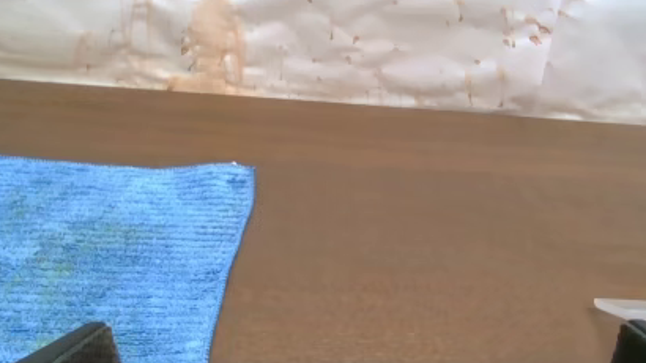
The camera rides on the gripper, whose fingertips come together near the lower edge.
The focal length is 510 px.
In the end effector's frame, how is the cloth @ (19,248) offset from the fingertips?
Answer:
24.2 cm to the left; 13.2 cm down; 19.9 cm forward
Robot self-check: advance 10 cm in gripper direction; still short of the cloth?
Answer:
Yes
